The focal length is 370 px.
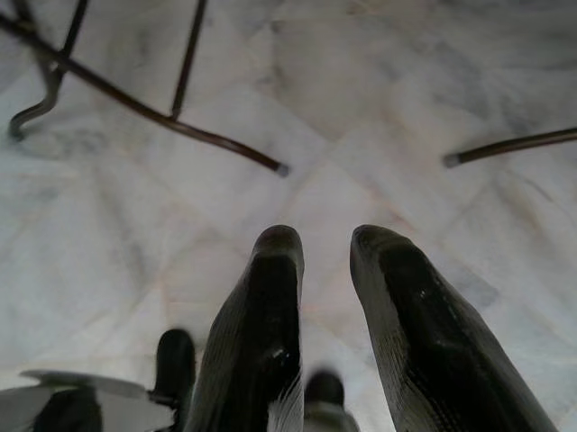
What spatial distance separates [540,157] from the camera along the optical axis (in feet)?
2.530

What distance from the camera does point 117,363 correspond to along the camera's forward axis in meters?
0.682

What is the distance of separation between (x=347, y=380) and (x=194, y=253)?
372 mm

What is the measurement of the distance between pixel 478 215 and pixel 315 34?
55.6 centimetres

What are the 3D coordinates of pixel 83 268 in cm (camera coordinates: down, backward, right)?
(10.9, -74.5, -42.1)

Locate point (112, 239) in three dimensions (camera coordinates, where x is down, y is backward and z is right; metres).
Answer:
(0.050, -0.757, -0.367)

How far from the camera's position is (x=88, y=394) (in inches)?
12.83

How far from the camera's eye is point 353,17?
2.862 feet

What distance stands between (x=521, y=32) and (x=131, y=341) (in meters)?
1.109

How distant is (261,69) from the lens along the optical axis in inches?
33.75

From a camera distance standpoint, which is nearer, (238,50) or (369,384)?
(369,384)

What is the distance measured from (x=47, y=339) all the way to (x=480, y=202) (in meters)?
0.891

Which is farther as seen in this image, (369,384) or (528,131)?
(528,131)

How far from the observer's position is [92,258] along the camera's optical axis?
75.0 centimetres

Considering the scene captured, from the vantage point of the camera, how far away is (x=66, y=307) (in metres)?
0.725

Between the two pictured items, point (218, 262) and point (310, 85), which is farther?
point (310, 85)

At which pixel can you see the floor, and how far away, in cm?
(379, 80), 83.6 cm

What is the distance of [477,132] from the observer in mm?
804
